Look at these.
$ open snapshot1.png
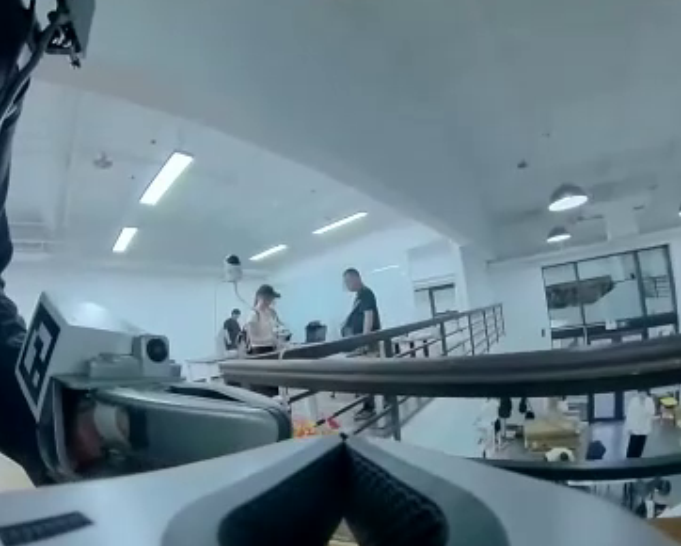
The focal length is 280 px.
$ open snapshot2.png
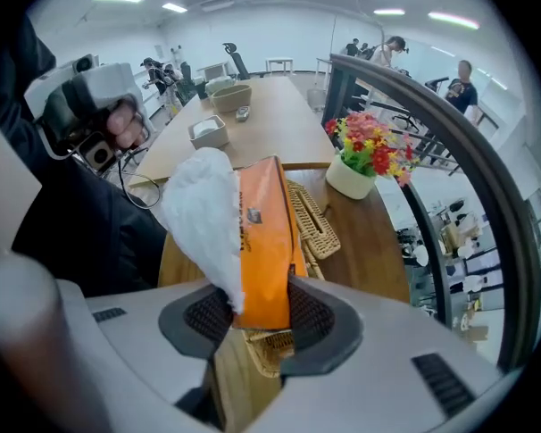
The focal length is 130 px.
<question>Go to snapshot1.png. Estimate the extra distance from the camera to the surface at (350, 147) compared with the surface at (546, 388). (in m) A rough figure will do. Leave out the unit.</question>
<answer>1.7</answer>
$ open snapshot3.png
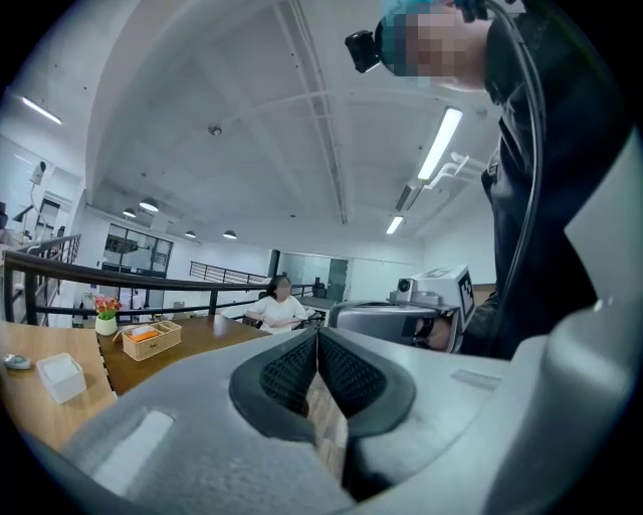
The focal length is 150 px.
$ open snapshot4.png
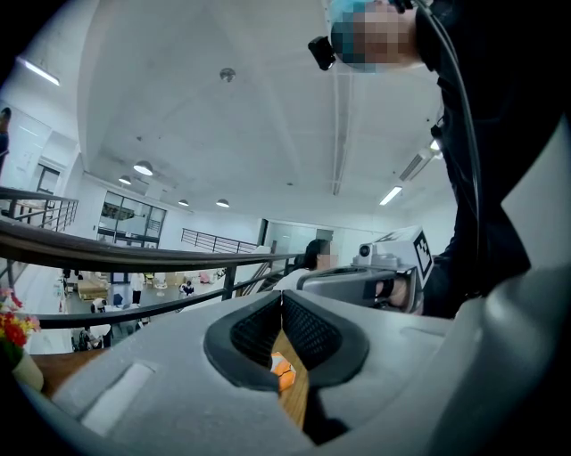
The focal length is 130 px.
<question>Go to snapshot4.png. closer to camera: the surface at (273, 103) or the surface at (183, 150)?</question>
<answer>surface at (273, 103)</answer>
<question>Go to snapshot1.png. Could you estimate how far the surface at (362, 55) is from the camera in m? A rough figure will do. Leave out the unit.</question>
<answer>2.4</answer>
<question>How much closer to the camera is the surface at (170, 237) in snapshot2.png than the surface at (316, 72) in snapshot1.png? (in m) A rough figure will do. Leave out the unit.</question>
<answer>1.5</answer>
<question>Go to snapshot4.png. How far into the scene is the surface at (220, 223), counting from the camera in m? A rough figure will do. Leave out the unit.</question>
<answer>6.3</answer>
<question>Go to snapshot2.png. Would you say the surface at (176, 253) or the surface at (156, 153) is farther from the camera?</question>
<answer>surface at (156, 153)</answer>
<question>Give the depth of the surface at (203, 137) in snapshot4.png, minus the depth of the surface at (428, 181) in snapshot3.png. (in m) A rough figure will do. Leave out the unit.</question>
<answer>0.9</answer>
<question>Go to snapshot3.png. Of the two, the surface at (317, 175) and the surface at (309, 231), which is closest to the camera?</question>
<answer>surface at (317, 175)</answer>
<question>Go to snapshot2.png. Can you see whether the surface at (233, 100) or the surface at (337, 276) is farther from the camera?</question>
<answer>surface at (233, 100)</answer>
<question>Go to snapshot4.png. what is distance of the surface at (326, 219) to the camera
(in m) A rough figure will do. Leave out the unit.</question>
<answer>5.2</answer>
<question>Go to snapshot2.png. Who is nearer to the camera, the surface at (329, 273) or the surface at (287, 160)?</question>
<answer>surface at (329, 273)</answer>
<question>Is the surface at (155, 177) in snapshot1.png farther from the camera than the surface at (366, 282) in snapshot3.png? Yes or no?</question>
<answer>No.</answer>
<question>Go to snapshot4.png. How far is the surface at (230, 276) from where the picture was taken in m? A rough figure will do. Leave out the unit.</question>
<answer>0.8</answer>
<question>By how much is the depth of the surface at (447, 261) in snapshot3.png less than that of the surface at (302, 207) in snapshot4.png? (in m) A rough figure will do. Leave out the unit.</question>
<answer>1.9</answer>
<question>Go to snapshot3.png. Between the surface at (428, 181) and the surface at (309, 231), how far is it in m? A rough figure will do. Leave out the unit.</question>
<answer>4.6</answer>
